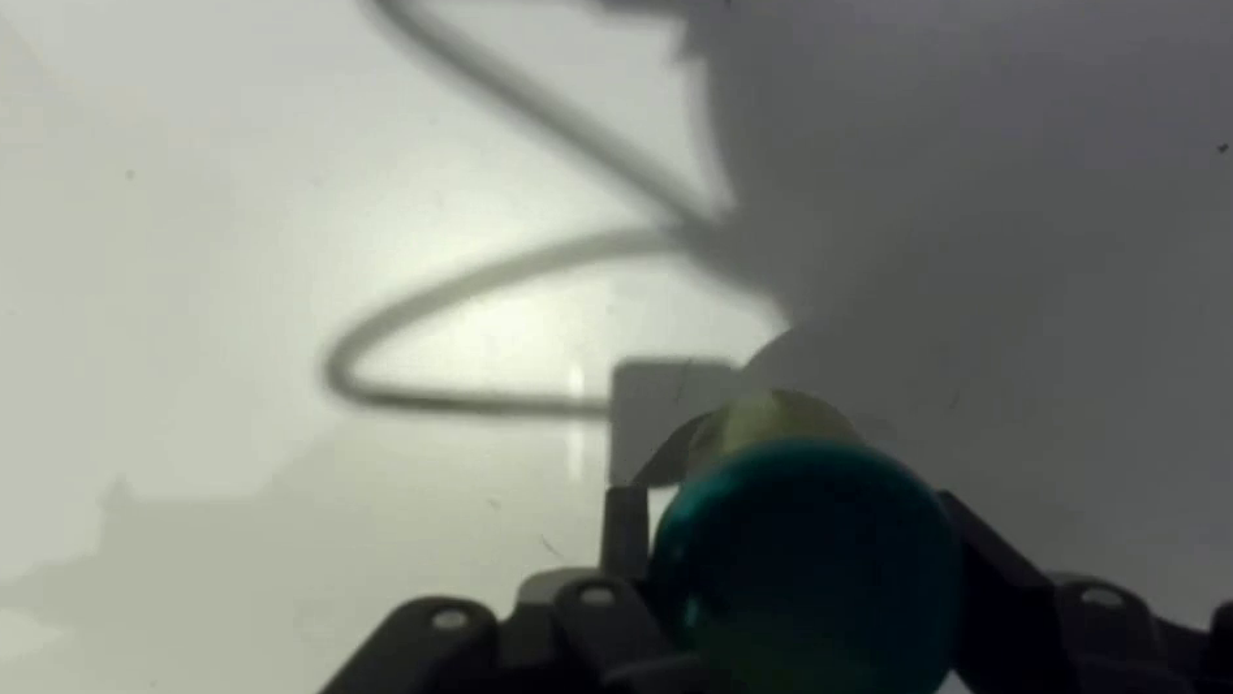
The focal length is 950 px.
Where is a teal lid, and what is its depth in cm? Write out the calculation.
Location: (805, 547)
Edges: (705, 472), (937, 688)
Size in the image = √((937 − 705)² + (688 − 472)²) = 317 px
Real size ≈ 5.0 cm
Distance = focal length × real size ÷ size in the image = 950 × 5.0 ÷ 317 = 15.0 cm
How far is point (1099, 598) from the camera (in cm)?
12.4
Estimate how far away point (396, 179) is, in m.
0.209
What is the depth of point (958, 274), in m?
0.206
